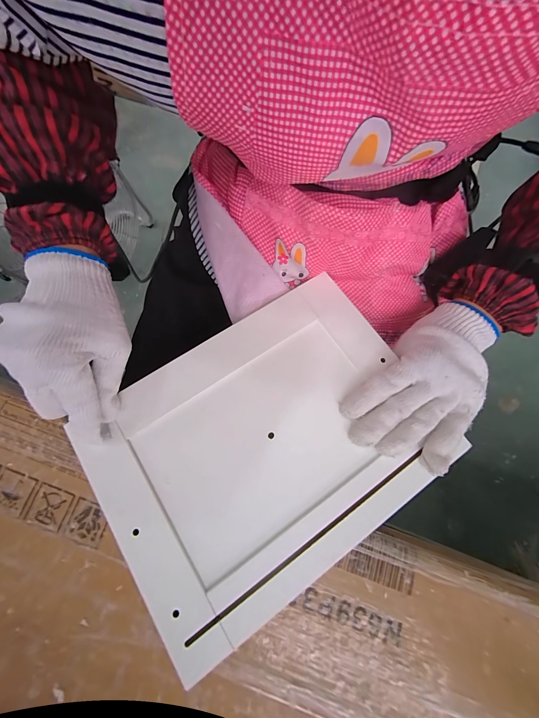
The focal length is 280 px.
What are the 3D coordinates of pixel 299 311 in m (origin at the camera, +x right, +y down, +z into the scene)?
(0.031, -0.048, 0.288)

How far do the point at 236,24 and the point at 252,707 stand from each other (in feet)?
1.36

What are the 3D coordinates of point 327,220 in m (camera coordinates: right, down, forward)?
(0.050, -0.119, 0.241)

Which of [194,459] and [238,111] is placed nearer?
[238,111]

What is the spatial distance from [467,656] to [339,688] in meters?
0.10

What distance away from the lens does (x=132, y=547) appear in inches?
8.61

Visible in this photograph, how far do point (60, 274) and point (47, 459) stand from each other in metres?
0.16

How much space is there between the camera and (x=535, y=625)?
216 millimetres

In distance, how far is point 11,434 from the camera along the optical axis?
252 millimetres

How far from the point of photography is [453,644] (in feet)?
0.70

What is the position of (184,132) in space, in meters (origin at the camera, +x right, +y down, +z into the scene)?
(-0.354, -0.941, 1.165)

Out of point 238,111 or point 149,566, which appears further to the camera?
point 149,566

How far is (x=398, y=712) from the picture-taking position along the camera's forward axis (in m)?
0.20

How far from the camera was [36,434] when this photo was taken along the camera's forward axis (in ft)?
0.83

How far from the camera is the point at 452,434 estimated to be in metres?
0.24

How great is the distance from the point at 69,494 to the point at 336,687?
0.26m

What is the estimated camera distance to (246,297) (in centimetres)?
29.1

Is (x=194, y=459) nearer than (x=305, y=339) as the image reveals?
Yes

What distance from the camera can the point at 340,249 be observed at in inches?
10.45

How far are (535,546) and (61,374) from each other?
50.70 inches

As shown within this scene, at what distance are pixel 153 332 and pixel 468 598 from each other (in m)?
0.40
